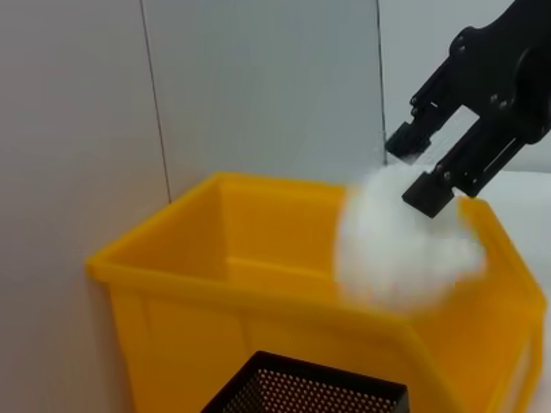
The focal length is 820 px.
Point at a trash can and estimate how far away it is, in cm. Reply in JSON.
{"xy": [243, 273], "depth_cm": 55.6}
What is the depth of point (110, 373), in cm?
47.0
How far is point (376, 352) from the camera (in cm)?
37.4
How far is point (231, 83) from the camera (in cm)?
57.8
